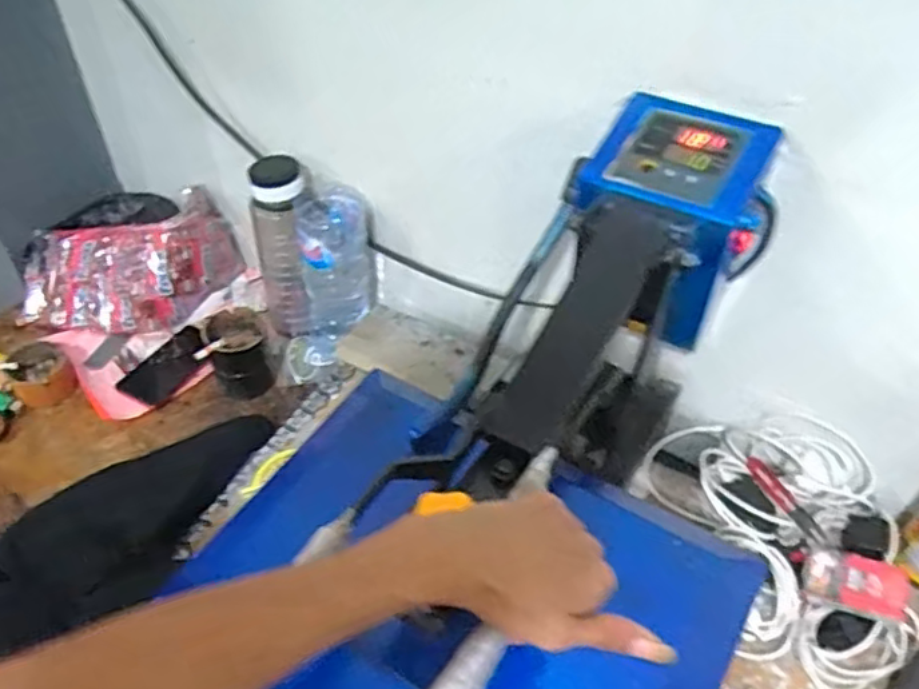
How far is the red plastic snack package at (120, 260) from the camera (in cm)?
107.6
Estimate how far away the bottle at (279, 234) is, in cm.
98.4
